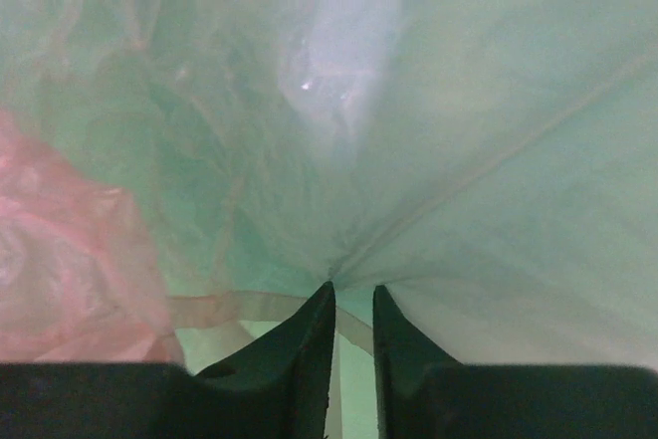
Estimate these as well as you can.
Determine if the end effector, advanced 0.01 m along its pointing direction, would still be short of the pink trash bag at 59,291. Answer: Yes
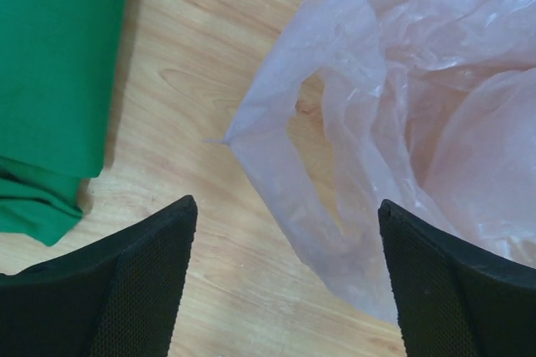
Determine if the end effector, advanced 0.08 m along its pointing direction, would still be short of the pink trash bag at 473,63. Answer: Yes
